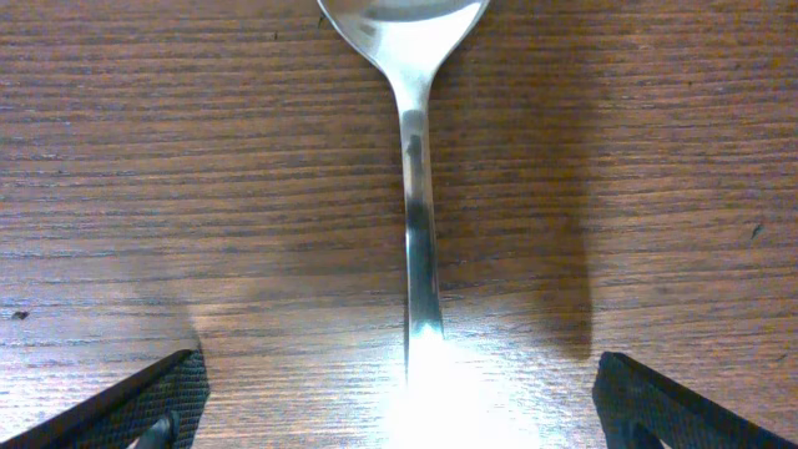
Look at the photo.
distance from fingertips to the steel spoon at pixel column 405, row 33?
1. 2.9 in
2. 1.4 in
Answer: 1
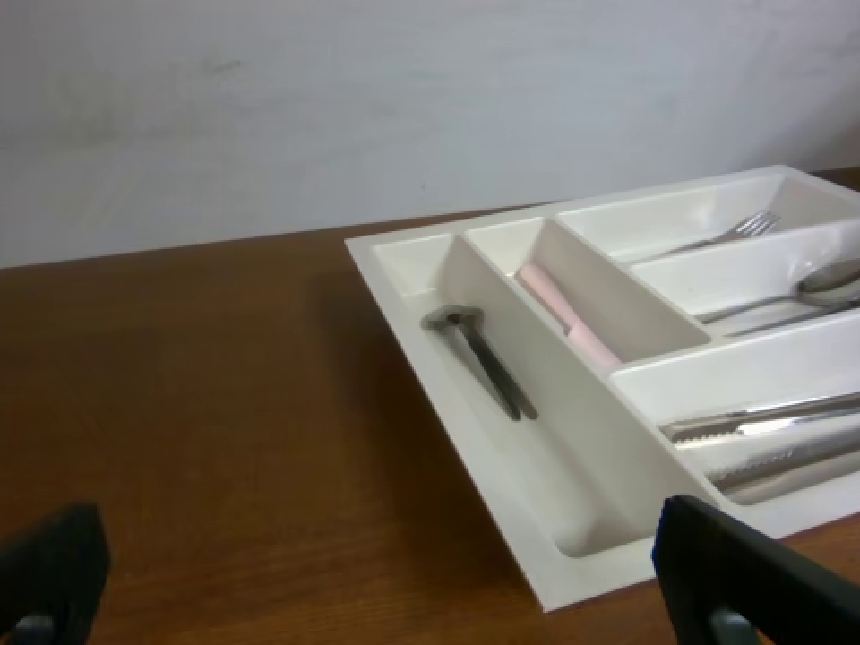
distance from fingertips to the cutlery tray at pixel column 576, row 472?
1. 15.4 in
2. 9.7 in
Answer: 2
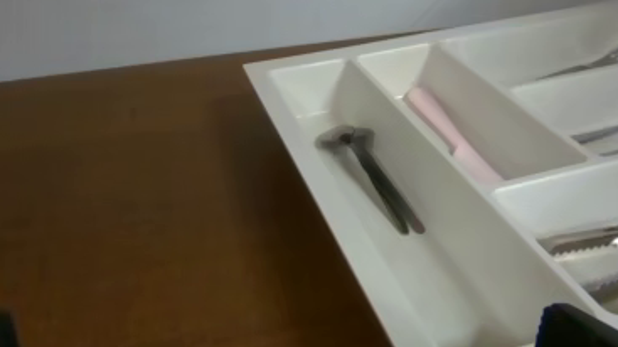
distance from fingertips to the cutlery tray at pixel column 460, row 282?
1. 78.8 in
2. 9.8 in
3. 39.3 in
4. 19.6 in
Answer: 2
